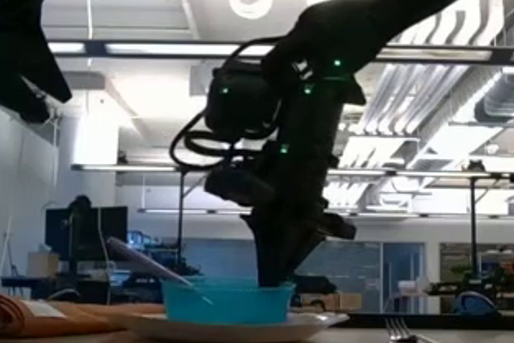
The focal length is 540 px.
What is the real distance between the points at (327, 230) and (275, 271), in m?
0.102
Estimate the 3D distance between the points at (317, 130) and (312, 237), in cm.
10.0
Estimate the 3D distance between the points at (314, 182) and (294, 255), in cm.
7.1
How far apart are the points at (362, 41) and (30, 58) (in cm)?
28.8
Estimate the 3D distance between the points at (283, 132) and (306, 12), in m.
0.114
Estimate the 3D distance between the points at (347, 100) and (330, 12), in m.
0.082
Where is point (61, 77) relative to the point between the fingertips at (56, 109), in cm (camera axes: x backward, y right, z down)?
2.3, 1.3, -1.9
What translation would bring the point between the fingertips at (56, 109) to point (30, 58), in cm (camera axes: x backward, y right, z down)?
4.5, -0.2, -2.8
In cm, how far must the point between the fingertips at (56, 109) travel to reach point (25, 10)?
8.5
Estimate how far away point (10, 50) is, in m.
0.397
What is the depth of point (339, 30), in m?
0.490
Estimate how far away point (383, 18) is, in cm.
49.1
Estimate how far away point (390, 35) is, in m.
0.518
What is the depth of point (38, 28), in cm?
41.6
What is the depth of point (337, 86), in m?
0.504
